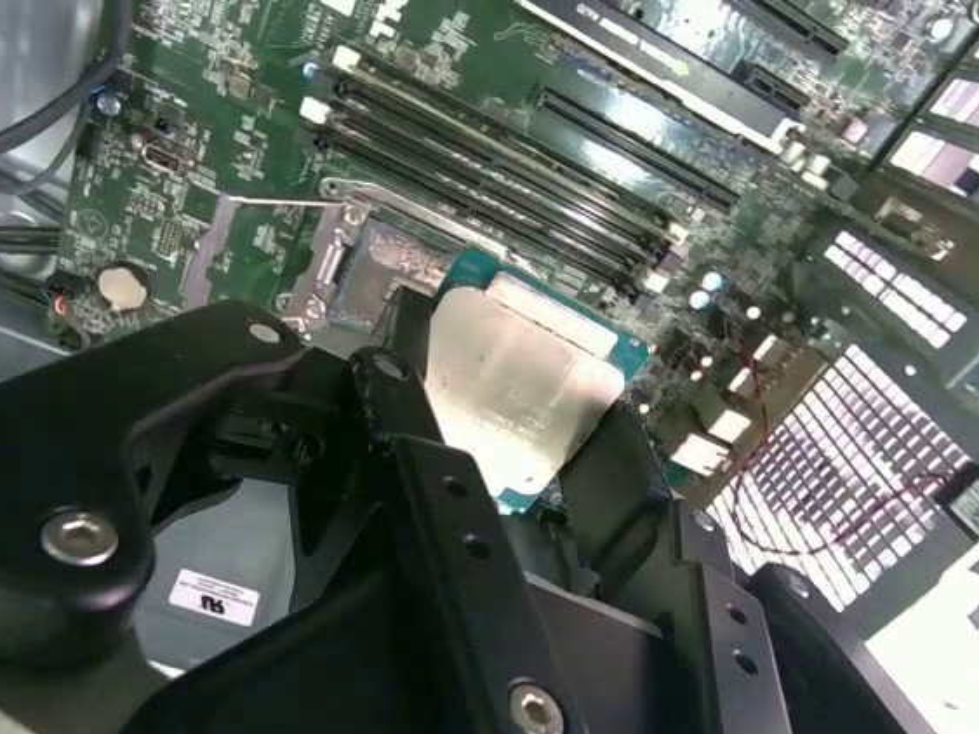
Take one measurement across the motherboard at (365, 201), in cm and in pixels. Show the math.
True size ≈ 29.4 cm
Edges: (70, 201), (847, 201)
Size in pixels = 847 - 70 = 777 px
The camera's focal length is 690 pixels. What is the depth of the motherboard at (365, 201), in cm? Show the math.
Depth = focal length * true size / size in pixels = 690 * 29.4 / 777 = 26.1 cm
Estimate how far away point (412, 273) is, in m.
0.29
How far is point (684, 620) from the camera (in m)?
0.10
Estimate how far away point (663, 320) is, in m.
0.31
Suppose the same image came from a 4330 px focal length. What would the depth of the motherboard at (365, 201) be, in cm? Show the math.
Depth = focal length * true size / size in pixels = 4330 * 29.4 / 777 = 163.8 cm
